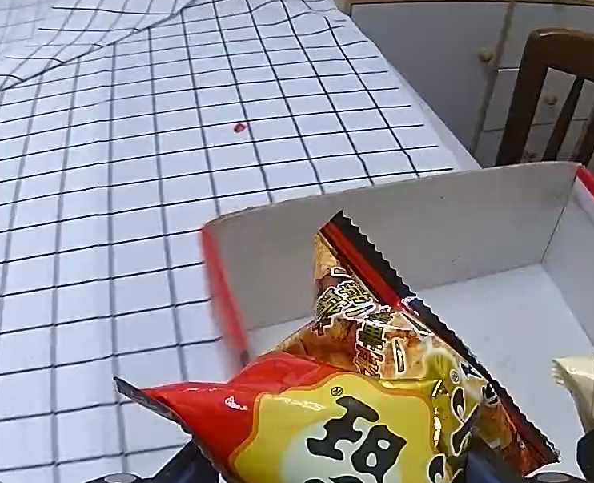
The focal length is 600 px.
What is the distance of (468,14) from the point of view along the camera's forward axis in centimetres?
88.8

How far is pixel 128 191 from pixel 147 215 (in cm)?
4.2

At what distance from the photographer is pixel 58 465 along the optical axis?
346 millimetres

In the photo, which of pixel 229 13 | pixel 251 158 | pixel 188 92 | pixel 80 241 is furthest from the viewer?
pixel 229 13

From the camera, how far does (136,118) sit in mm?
617

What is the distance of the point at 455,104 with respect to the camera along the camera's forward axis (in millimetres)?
1010

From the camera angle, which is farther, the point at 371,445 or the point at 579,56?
the point at 579,56

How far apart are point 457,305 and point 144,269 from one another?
0.809 feet

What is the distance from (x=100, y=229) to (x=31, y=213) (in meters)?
0.077

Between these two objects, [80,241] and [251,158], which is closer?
[80,241]

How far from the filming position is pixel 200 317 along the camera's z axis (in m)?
0.436

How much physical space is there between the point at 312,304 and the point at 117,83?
1.332 feet

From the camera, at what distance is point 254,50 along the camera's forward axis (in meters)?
0.729

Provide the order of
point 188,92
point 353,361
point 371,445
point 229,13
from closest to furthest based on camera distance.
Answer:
point 371,445
point 353,361
point 188,92
point 229,13

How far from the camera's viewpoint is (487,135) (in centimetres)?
108.8

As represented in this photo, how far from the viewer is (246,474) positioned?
0.116 metres

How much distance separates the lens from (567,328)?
1.424ft

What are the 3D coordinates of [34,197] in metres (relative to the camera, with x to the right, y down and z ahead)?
(-0.248, -0.046, 0.528)

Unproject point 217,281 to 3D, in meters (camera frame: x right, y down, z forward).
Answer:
(-0.043, 0.021, 0.325)

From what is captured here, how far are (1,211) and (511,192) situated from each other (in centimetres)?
44.2

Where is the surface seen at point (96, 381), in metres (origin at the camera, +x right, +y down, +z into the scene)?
(-0.140, 0.094, 0.393)

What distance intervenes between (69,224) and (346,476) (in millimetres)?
445

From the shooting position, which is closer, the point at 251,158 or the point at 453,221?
the point at 453,221
